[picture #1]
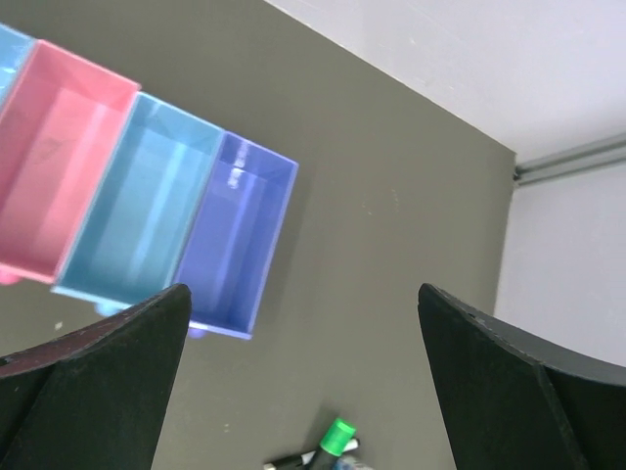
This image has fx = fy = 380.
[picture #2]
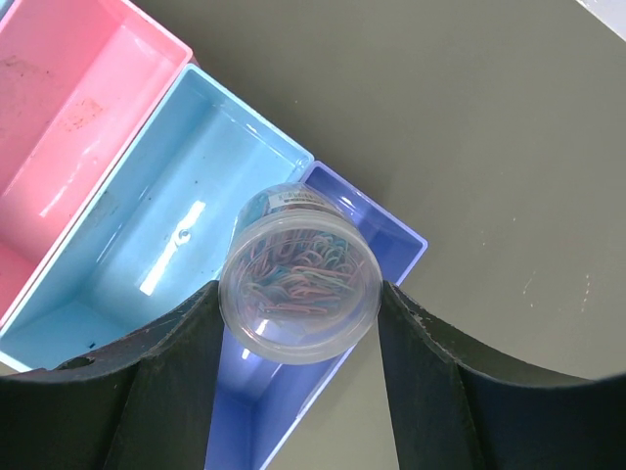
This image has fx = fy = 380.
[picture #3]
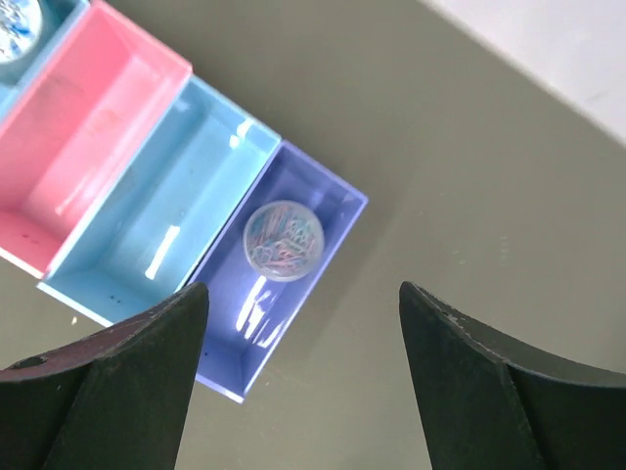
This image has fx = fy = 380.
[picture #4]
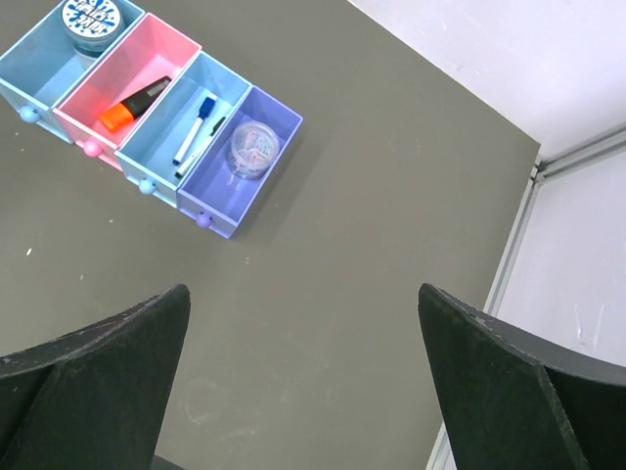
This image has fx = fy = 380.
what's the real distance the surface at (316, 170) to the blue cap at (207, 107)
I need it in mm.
171mm
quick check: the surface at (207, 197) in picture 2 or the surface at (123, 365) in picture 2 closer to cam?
The surface at (123, 365) in picture 2
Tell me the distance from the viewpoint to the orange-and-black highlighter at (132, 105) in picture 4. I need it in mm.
475mm
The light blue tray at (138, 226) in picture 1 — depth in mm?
361mm
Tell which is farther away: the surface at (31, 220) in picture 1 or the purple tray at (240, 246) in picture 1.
The purple tray at (240, 246) in picture 1
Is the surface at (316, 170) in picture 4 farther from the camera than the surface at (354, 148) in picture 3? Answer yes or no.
Yes
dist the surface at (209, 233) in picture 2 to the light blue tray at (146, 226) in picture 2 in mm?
40mm
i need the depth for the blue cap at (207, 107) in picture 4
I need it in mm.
512mm
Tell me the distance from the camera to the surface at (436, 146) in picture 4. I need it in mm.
626mm
